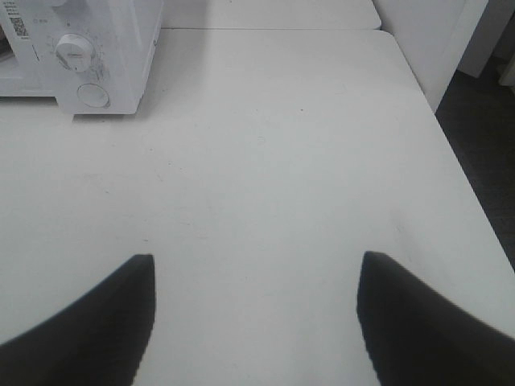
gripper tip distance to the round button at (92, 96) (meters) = 0.439
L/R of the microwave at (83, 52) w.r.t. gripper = left
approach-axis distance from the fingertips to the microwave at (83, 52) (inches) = 13.8
